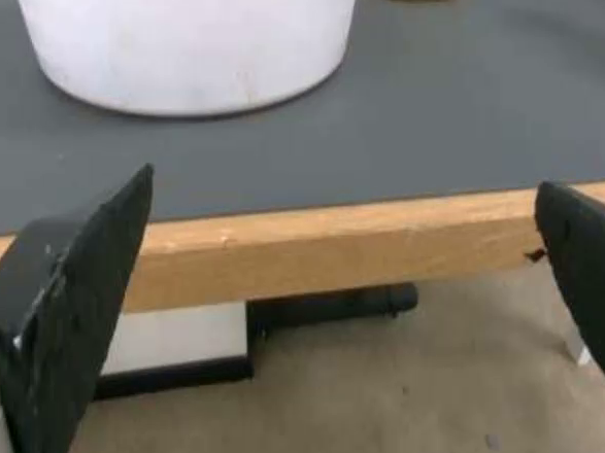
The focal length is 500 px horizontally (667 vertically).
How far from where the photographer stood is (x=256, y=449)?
1.038 meters

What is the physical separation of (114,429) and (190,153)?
964 mm

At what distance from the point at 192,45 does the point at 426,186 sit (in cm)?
11.4

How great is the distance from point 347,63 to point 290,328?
100.1 cm

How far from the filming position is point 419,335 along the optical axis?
1265 mm

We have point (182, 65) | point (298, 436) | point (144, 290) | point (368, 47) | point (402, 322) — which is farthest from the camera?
point (402, 322)

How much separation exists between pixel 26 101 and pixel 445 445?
987 mm

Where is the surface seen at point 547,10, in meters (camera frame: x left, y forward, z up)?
(-0.202, 0.405, 0.134)

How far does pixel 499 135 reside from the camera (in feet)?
0.822

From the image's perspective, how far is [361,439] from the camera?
105.7 cm

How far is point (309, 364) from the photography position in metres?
1.192

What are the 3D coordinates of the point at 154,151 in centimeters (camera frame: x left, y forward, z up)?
(6.7, 22.6, 2.6)

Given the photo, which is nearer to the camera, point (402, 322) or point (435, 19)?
point (435, 19)

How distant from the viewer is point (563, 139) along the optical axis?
0.825 feet

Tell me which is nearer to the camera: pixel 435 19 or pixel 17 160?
pixel 17 160

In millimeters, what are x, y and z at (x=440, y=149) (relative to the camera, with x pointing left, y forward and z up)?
(-66, 238, 28)

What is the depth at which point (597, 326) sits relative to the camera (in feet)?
0.347

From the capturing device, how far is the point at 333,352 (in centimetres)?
121.9

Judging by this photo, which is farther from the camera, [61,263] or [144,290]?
[144,290]

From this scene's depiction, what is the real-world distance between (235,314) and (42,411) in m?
1.084

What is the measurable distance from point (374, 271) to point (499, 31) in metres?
0.227

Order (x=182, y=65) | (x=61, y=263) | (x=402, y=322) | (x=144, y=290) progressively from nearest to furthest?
(x=61, y=263) < (x=144, y=290) < (x=182, y=65) < (x=402, y=322)

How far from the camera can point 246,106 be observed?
0.248 m
